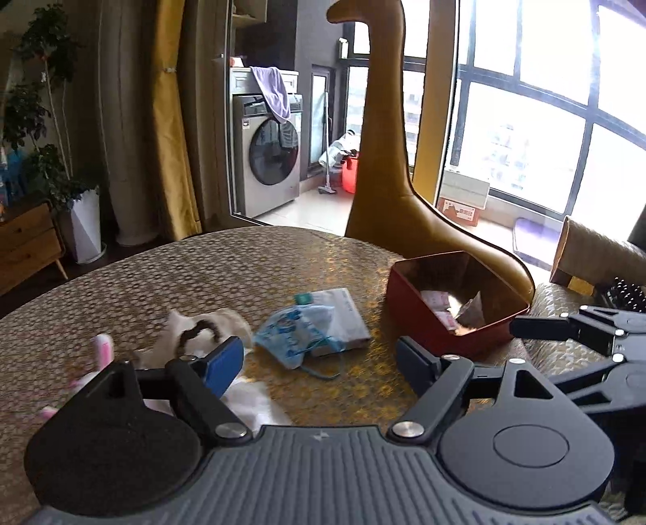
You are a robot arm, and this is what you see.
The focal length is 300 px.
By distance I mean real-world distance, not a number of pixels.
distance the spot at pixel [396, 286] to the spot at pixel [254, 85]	1.62 meters
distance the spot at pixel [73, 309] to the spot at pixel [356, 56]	2.76 meters
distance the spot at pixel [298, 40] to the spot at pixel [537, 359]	2.27 meters
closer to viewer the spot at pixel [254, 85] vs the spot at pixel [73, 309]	The spot at pixel [73, 309]
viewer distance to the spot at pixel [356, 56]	2.20 meters
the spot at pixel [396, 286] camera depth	0.46 meters
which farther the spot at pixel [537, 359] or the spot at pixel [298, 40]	The spot at pixel [298, 40]
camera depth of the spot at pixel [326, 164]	2.50 meters
